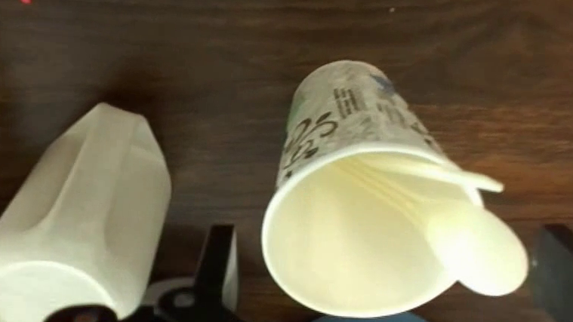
Q: Could you estimate how far the spot at (32, 41) is from the camera? [cm] Tell me briefly.
A: Roughly 30.2 cm from the viewpoint.
Q: What is the distance between the camera and the spot at (72, 102)? [cm] Tell me briefly.
A: The spot at (72, 102) sits about 32.2 cm away.
Q: what is distance of the spot at (87, 314) to the camera
[cm] Tell me briefly.
A: About 10.6 cm.
Q: how much farther is the spot at (522, 231) compared to the spot at (414, 93)
[cm] Tell me briefly.
A: Roughly 5.5 cm.
Q: I want to know how far the spot at (161, 144) is from the camera. [cm] Tell me briefly.
A: 33.7 cm.
